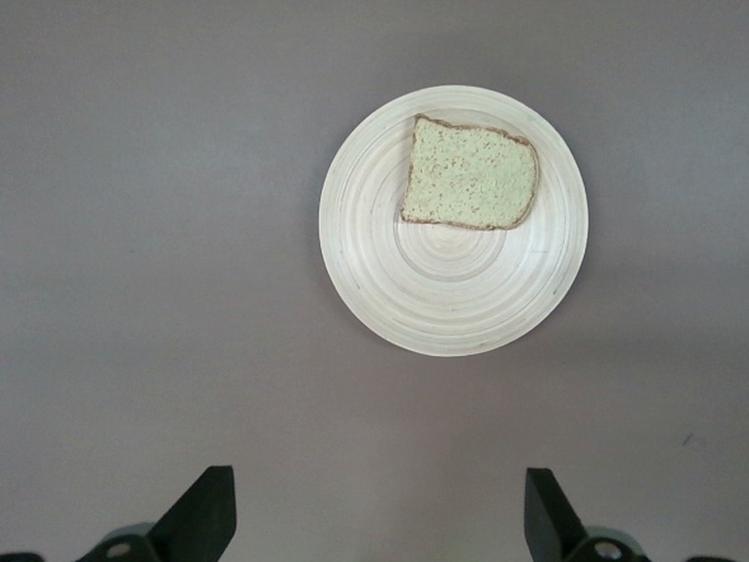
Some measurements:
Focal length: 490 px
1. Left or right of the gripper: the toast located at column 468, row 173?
Right, that's it.
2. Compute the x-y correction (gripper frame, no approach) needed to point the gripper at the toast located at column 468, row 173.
The gripper should go 7.3 cm to the right and 18.0 cm up.
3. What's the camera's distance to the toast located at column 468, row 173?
It's about 54.6 cm away.
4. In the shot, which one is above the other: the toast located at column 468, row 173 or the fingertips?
In the shot, the toast located at column 468, row 173 is above the fingertips.
